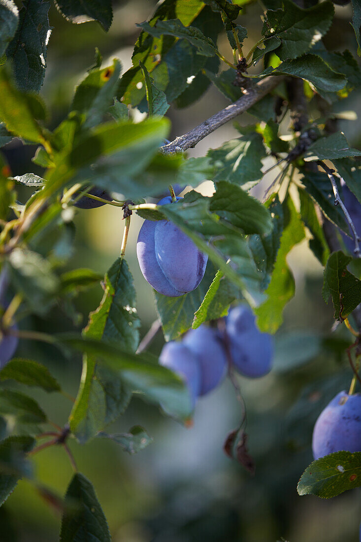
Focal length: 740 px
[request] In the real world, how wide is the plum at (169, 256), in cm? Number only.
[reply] 4.1
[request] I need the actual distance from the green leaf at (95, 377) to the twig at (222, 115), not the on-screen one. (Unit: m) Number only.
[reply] 0.156
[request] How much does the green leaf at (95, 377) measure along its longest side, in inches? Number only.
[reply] 3.5
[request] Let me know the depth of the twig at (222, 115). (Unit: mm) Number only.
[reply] 395
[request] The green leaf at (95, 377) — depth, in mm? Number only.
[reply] 341
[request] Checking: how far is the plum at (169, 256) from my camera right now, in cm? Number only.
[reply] 36.5
